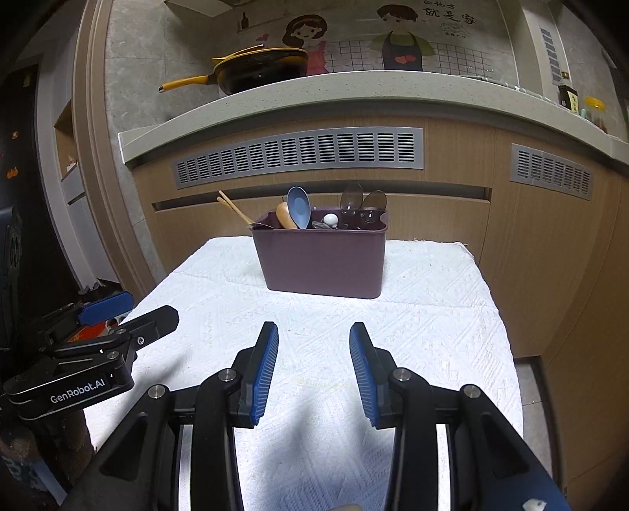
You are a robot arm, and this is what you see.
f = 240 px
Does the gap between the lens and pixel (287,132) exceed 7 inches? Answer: Yes.
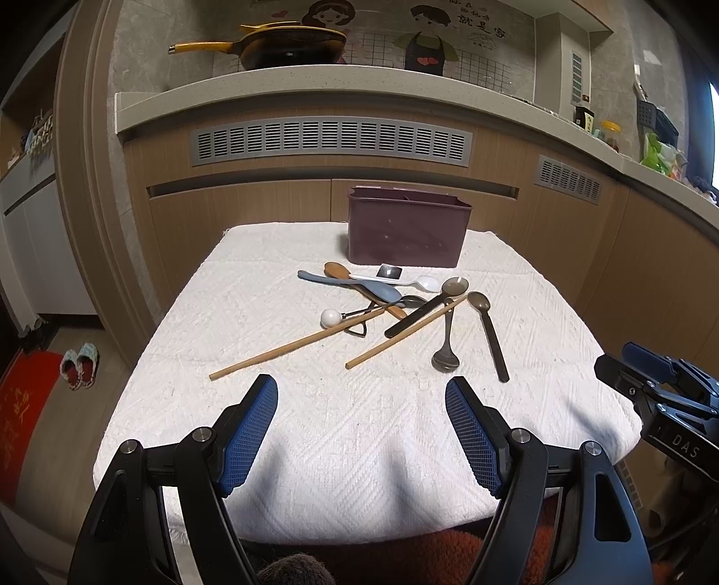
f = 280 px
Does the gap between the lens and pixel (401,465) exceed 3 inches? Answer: Yes.
